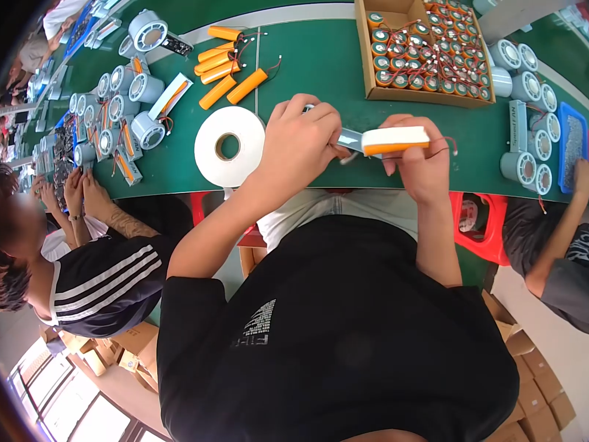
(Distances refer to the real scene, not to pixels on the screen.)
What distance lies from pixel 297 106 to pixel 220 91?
0.163 metres

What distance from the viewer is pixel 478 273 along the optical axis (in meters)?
0.993

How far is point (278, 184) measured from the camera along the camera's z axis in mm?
262

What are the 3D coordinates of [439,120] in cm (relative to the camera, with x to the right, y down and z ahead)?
(22.6, -16.3, 28.1)

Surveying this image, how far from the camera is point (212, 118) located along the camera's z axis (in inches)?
13.07

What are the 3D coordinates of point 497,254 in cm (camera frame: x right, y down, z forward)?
(73.5, 12.1, 57.0)

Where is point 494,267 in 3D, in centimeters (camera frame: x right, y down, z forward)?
(123.8, 29.5, 97.9)

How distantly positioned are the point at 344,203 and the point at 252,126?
0.805 feet

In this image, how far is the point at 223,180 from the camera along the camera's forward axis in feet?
1.176

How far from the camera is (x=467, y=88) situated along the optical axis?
20.1 cm

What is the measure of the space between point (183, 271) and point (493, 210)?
93.9 cm

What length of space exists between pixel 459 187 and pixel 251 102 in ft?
1.262

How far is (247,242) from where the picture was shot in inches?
39.40

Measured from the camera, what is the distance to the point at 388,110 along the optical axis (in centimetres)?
29.9

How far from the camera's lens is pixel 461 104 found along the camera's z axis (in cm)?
24.0

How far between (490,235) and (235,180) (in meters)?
0.861

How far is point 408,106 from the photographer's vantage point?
0.286m
